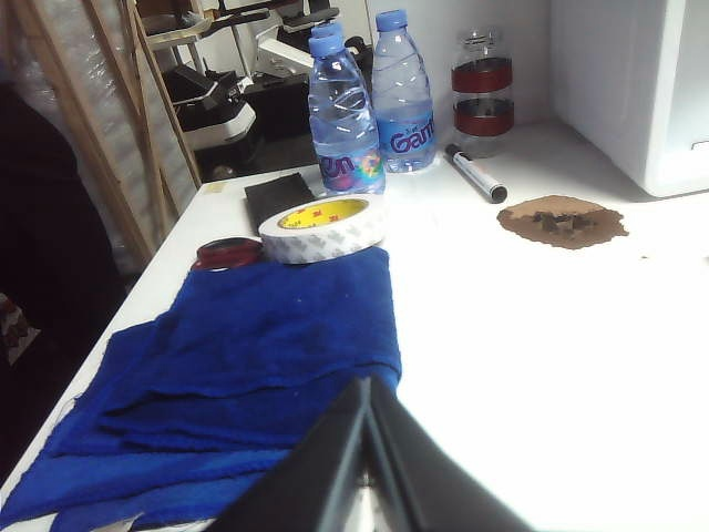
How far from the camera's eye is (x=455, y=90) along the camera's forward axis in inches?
23.41

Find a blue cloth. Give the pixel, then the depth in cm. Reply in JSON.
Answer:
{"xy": [245, 367], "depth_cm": 33.9}

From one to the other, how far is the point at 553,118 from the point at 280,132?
2.92 metres

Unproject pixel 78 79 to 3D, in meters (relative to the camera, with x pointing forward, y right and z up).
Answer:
(1.642, -0.931, 0.613)

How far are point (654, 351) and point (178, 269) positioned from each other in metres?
0.41

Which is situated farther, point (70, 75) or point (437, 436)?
point (70, 75)

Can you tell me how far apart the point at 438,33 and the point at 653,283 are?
386 millimetres

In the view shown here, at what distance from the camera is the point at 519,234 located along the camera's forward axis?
0.43 m

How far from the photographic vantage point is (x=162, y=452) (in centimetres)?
31.7

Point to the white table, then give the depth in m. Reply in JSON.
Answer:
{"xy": [554, 367], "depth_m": 0.307}

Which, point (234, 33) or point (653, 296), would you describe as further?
point (234, 33)

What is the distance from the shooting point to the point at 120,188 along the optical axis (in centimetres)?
173.2

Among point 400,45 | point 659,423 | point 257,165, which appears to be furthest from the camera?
point 257,165

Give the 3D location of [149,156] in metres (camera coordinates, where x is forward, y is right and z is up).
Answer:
(2.013, -0.858, 0.442)

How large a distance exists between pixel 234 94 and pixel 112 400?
3.24 m

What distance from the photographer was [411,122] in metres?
0.56

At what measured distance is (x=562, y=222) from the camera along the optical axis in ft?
1.43

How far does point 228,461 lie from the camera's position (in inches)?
11.77

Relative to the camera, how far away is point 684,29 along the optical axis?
384 millimetres
